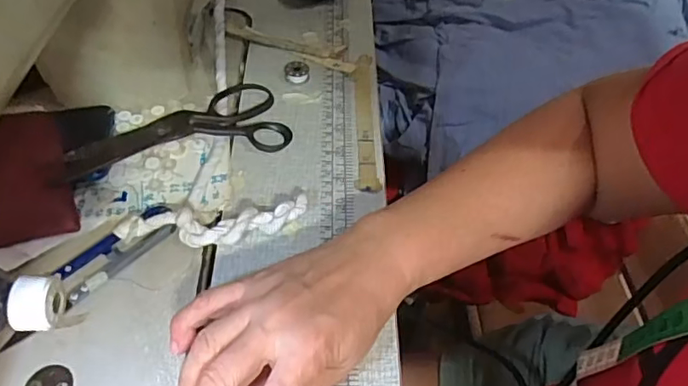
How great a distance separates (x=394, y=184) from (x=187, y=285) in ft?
1.137

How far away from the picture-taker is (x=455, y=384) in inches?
18.61

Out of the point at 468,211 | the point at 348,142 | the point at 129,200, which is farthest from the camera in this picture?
the point at 348,142

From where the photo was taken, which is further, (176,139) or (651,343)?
(176,139)

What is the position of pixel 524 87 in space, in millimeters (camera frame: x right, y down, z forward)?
(192, -113, 591)

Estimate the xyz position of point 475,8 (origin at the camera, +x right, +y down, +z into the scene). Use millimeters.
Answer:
(159, -222, 671)

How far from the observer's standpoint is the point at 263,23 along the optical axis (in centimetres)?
52.6

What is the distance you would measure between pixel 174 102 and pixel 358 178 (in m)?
0.161

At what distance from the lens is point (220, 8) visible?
1.550 feet

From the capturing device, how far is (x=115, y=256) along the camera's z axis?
34.3 cm

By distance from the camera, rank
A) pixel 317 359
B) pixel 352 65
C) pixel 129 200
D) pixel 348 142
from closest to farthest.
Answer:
pixel 317 359 < pixel 129 200 < pixel 348 142 < pixel 352 65

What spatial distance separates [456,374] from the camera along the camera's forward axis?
1.564 ft

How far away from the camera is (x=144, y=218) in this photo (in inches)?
13.96

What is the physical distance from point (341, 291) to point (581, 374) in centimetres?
16.9

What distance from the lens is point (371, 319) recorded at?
0.292 metres

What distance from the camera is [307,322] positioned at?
0.887 feet

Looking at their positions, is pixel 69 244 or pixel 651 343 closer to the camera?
pixel 651 343

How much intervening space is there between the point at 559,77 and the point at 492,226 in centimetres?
32.3

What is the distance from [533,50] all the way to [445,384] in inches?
14.62

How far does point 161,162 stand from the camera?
39.8cm

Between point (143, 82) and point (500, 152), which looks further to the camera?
point (143, 82)

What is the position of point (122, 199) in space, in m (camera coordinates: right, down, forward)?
(-0.151, 0.004, 0.379)

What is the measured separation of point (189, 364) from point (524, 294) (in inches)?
19.41
